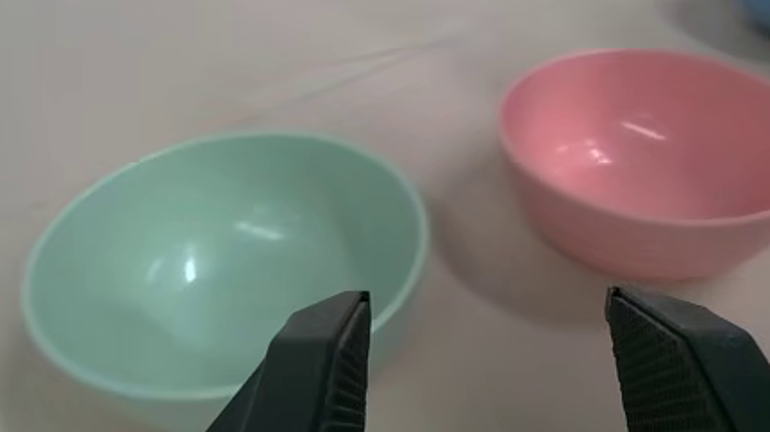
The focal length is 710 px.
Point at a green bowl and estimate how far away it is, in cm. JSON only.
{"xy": [225, 268], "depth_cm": 29.4}
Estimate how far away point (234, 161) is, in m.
0.29
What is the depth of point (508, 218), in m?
0.32
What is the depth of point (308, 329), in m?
0.08
